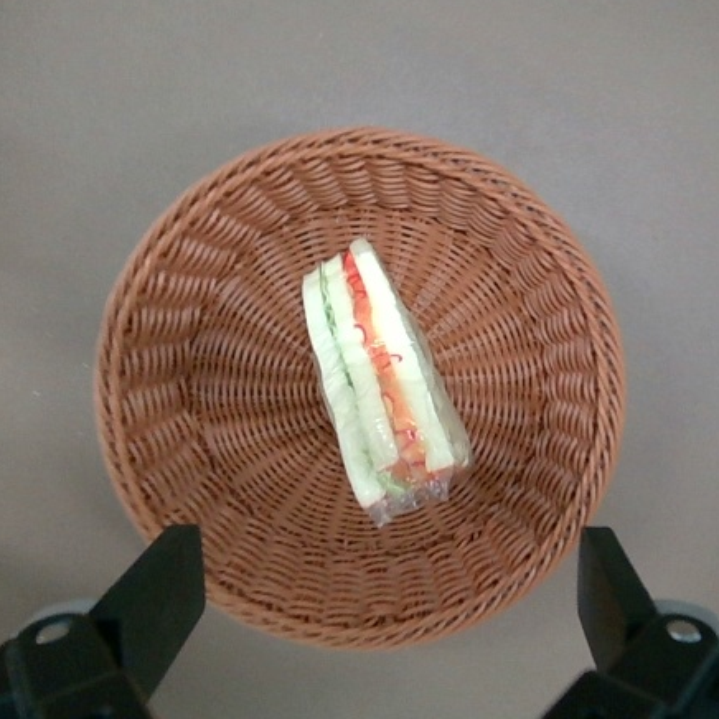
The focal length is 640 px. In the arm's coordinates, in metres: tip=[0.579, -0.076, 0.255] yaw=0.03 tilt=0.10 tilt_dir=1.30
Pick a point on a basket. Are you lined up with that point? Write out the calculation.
Basket: pixel (206, 422)
Going straight down, the gripper lands at: (406, 429)
Gap right in the picture: about -0.126 m
Gap up in the picture: about -0.018 m
Picture right, in the arm's axes = (cos(yaw), sin(yaw)) = (cos(0.03), sin(0.03)) = (1.000, 0.030)
Picture up, in the arm's axes = (-sin(yaw), cos(yaw)) = (-0.030, 1.000)
Move = gap right * picture right + gap up * picture up = -0.126 * (1.000, 0.030) + (-0.018) * (-0.030, 1.000) = (-0.125, -0.022) m
Goal = tip + move = (0.579, -0.076) + (-0.125, -0.022) = (0.454, -0.098) m
Length of the move = sqrt((-0.125)^2 + (-0.022)^2) = 0.127 m
Lined up (within 0.02 m)? 0.127 >= 0.02, so no
